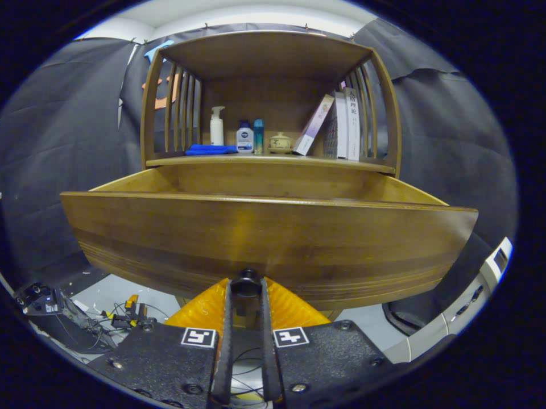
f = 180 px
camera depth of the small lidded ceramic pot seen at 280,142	54 cm
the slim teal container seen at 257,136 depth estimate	57 cm
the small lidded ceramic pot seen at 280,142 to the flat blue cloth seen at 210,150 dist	21 cm
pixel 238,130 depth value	56 cm
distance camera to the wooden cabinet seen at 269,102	55 cm
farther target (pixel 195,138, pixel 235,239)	pixel 195,138
